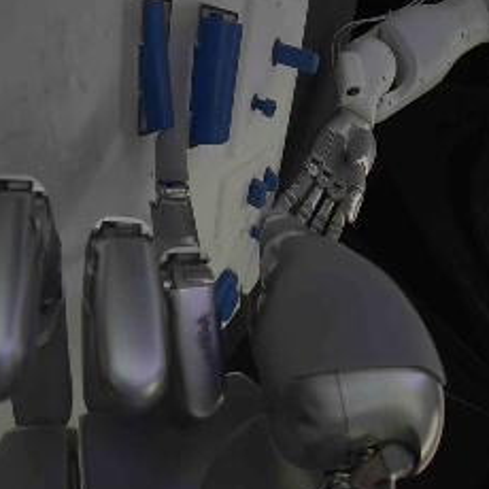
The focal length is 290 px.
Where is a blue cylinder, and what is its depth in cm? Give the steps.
Pixel: (215, 64)
Endpoints: (191, 78), (234, 83)
Apparent span = √((234 − 191)² + (83 − 78)²) = 43 px
Real span ≈ 2.5 cm
Depth = focal length × real span / apparent span = 290 × 2.5 / 43 = 16.9 cm
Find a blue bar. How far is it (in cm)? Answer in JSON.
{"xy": [156, 79], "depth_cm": 13.2}
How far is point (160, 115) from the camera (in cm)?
13.7
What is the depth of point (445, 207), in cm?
80.0
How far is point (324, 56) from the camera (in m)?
0.438
